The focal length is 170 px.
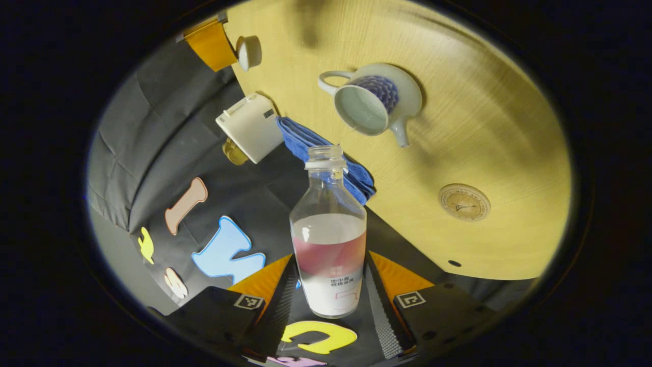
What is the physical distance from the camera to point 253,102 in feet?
1.238

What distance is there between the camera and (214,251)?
1.449ft

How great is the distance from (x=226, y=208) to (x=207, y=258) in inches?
10.00

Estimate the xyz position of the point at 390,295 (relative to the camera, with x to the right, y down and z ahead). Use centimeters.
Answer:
(3.7, 7.2, 6.8)

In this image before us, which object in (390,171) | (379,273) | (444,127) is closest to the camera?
(379,273)

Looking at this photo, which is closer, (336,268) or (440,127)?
(336,268)

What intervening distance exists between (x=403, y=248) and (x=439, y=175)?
40.4cm

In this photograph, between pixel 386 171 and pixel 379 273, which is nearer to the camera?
pixel 379 273

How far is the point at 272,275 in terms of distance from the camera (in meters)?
0.097

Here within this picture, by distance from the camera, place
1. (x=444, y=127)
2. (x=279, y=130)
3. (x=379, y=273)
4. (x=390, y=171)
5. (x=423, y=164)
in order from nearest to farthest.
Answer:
1. (x=379, y=273)
2. (x=444, y=127)
3. (x=423, y=164)
4. (x=390, y=171)
5. (x=279, y=130)

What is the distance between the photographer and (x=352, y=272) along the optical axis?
0.106 metres

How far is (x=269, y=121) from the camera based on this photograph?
447 millimetres

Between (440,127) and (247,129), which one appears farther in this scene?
(247,129)

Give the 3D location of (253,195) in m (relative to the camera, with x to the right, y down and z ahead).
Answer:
(-0.235, 0.036, 0.488)

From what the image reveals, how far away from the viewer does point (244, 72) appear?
0.313 meters

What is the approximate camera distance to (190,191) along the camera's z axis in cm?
42.8

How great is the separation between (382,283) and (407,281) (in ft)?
0.056

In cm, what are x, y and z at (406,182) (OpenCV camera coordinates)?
(15.7, -0.6, 29.4)

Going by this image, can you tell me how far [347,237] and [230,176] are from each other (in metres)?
0.539

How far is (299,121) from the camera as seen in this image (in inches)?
15.18

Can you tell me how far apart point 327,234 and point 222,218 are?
19.99 inches

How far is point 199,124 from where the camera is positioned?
0.373 m

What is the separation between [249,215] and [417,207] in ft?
1.574
